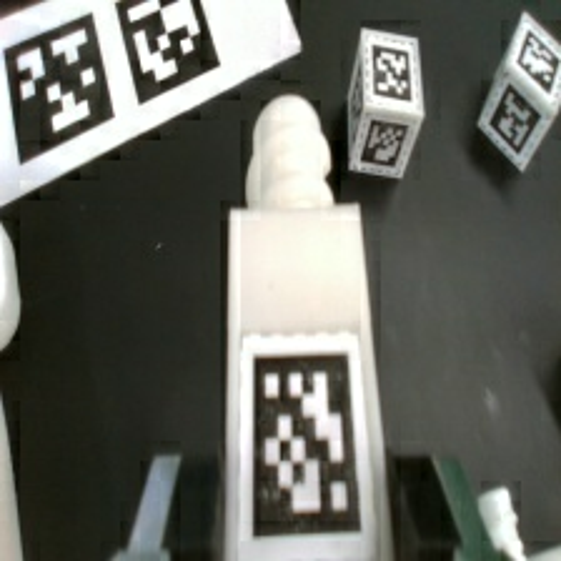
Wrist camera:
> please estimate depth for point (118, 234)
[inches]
7.8in, roughly.
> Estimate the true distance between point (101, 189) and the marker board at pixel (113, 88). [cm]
It comes to 3.8cm.
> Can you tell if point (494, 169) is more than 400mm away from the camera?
no
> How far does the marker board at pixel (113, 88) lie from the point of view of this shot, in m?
0.221m from the camera.
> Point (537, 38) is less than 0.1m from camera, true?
no
